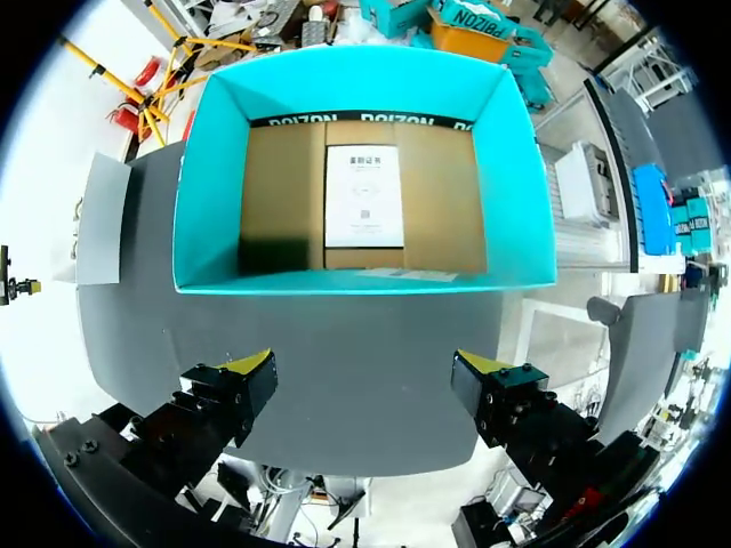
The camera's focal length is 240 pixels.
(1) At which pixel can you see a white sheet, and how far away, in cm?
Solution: (363, 198), 34.5 cm
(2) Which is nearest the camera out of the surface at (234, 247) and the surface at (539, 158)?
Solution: the surface at (539, 158)
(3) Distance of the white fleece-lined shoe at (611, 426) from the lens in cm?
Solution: not in this picture
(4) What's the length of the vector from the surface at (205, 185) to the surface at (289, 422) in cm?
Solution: 39.7 cm
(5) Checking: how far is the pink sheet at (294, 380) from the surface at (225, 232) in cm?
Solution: not in frame
